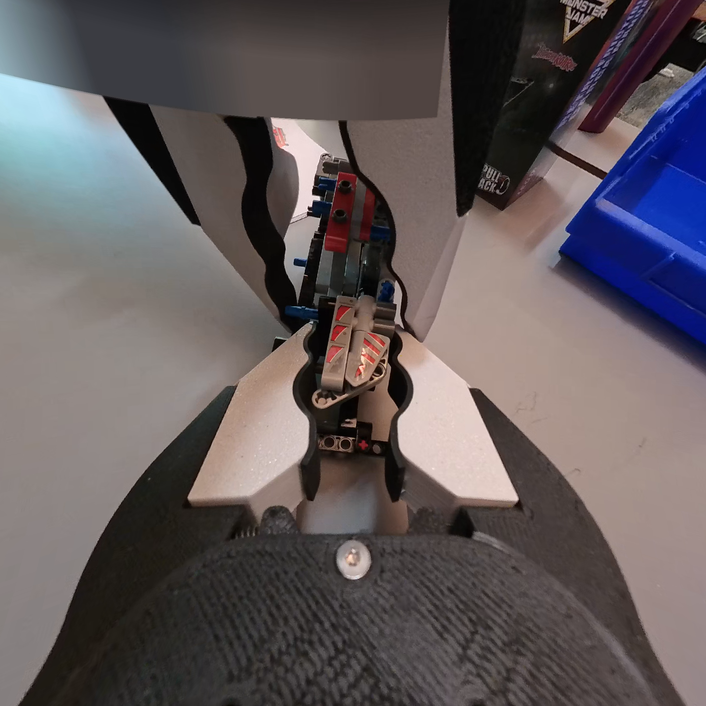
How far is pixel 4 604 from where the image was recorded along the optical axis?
116 mm

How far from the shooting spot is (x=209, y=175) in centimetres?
9.1

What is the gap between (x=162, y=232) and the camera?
21.5 cm

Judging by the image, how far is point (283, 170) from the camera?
12.7 centimetres

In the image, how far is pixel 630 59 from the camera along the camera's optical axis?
0.316 m

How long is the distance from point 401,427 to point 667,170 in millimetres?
502

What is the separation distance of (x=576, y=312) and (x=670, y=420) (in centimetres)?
8.9

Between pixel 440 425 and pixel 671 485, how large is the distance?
194 mm

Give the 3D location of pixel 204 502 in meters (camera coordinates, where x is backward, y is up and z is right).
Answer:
(-0.062, -0.031, -0.031)

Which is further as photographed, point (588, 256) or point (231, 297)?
point (588, 256)

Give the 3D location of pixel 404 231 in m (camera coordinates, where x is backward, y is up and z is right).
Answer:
(-0.090, 0.037, 0.016)

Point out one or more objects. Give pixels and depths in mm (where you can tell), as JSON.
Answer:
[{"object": "white instruction sheet", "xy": [294, 153]}, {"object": "blue bin", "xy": [649, 229], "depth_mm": 202}, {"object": "dark product box", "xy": [535, 95], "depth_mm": 213}]

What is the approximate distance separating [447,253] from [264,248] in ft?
0.216

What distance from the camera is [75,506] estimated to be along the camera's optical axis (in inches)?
5.25

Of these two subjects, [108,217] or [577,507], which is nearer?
[577,507]

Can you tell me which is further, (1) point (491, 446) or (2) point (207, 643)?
(1) point (491, 446)

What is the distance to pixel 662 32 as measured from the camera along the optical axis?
0.986 ft

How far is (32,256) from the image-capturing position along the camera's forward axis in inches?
7.56
